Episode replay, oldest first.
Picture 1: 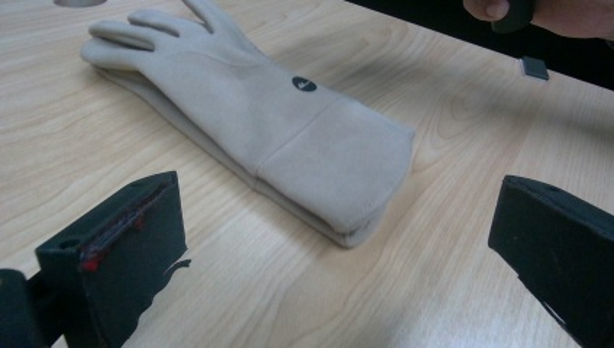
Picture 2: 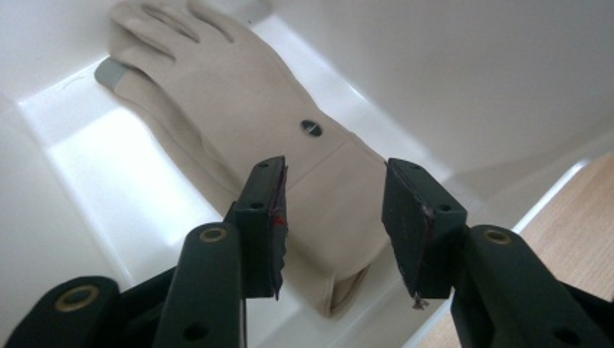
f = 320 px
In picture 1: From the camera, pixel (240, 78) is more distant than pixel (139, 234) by 13 cm.
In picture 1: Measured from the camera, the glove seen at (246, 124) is 18 cm away.
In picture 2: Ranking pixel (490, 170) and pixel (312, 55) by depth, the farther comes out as pixel (312, 55).
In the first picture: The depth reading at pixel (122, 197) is 7 cm.
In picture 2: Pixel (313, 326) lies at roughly 18 cm from the camera.
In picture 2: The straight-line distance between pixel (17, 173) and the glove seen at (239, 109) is 13 cm.
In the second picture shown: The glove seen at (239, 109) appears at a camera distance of 19 cm.
